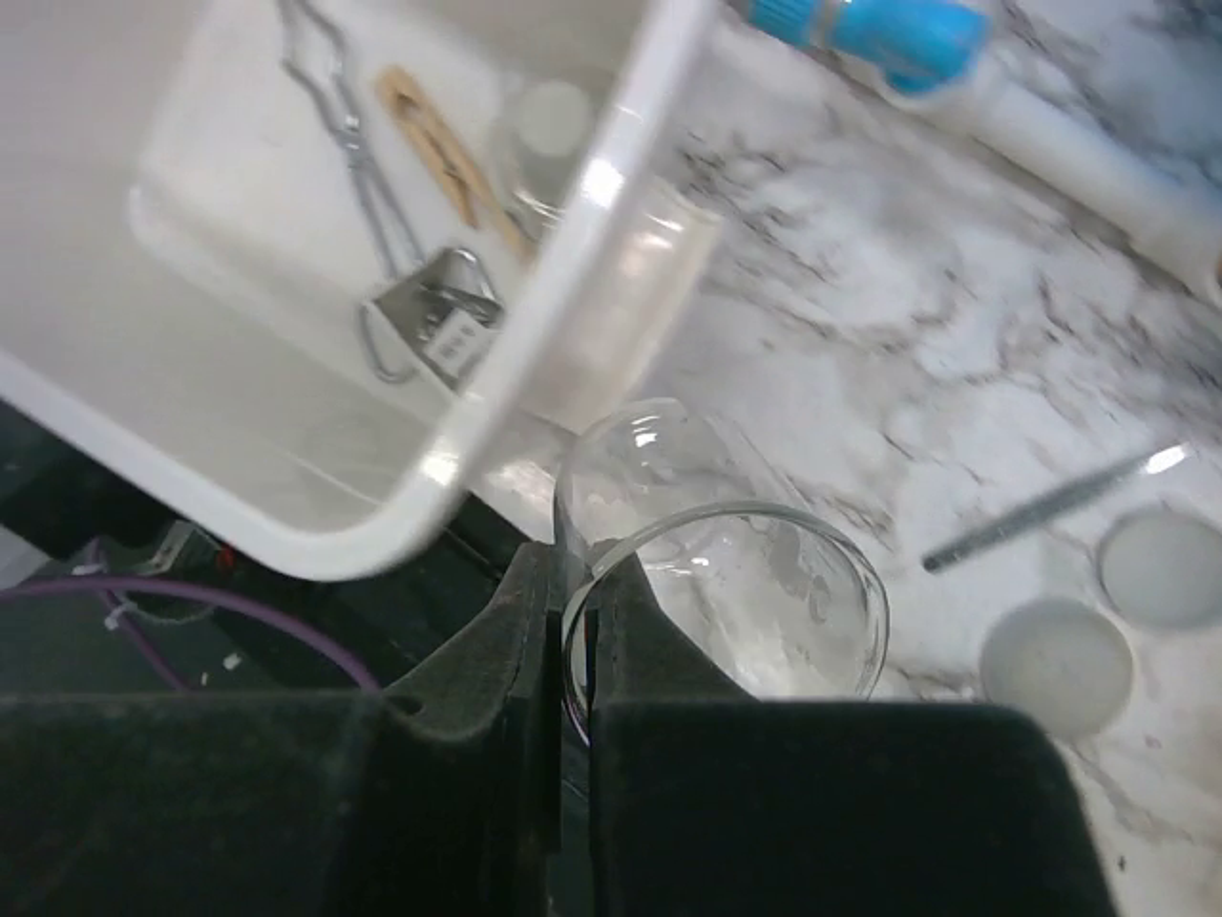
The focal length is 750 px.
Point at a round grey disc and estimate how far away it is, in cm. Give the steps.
Location: (1054, 660)
Edges: (994, 629), (1125, 700)
Span in the image = √((1125 − 994)² + (700 − 629)²) = 149 px
Physical span ≈ 6.5 cm
Distance from the camera = focal length × physical span ÷ span in the image = 750 × 6.5 ÷ 149 = 32.7 cm
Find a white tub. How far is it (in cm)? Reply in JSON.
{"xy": [188, 253], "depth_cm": 41.4}
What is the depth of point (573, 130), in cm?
27.7
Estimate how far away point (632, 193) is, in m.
0.200
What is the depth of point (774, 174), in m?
0.358
